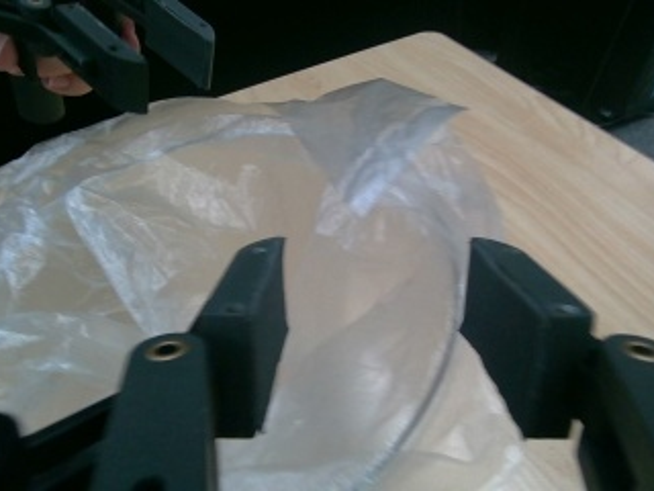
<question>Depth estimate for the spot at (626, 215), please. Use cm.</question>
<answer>The camera is 34.4 centimeters from the spot at (626, 215).</answer>
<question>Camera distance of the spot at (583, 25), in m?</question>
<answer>The camera is 1.181 meters from the spot at (583, 25).</answer>
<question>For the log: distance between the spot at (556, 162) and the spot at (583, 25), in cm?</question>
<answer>My estimate is 106.5 centimeters.</answer>
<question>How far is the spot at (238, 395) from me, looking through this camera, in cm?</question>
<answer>Estimated at 7.2 centimeters.</answer>
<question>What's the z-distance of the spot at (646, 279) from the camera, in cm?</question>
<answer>30.4 centimeters, roughly.</answer>
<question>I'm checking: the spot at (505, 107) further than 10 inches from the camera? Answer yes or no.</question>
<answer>yes</answer>
